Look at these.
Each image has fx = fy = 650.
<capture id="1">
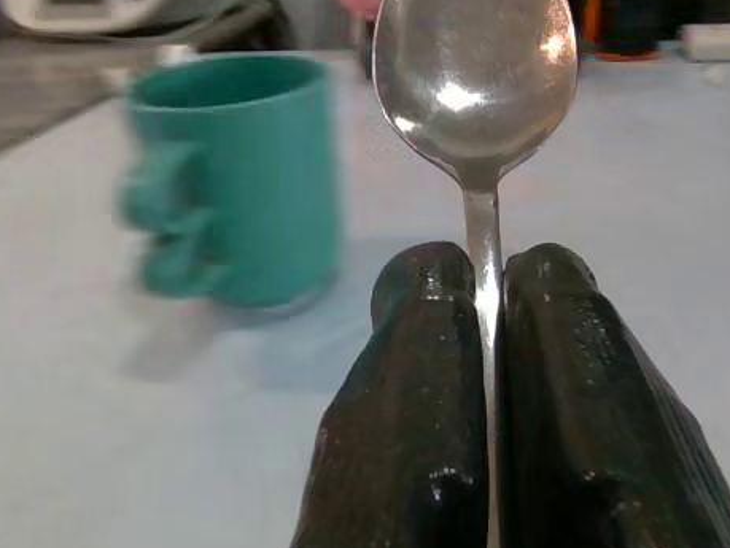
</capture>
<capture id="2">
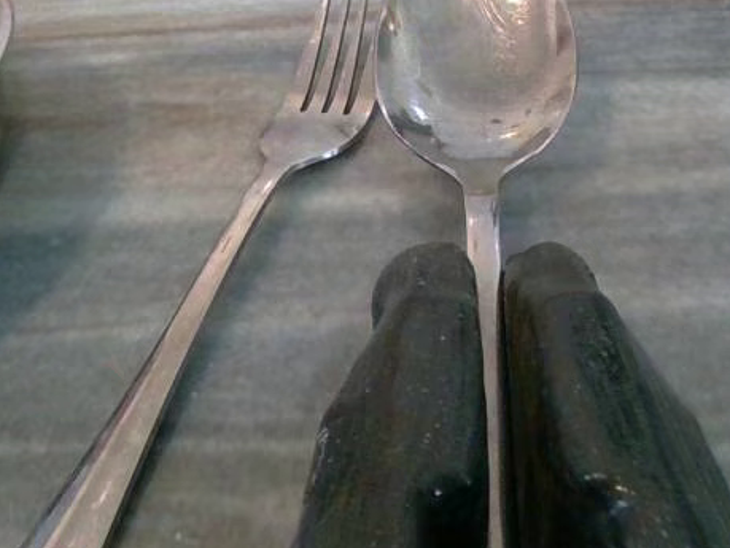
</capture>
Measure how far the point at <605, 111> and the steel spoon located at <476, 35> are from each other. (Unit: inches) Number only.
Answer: 1.4
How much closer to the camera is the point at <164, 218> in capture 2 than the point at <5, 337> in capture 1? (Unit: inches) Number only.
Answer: 5.7
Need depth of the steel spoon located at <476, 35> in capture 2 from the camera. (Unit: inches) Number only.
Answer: 5.0
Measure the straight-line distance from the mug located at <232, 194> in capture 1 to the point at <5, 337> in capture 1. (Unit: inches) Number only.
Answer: 5.1
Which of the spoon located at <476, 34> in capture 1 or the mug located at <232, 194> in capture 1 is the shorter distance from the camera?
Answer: spoon
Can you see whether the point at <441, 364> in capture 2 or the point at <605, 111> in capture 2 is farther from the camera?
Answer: point at <605, 111> in capture 2
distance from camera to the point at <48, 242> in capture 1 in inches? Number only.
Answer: 14.4
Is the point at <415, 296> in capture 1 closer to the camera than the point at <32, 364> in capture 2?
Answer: Yes.
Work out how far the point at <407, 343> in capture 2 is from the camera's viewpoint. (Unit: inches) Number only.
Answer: 2.9
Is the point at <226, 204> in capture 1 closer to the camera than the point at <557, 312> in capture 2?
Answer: No.
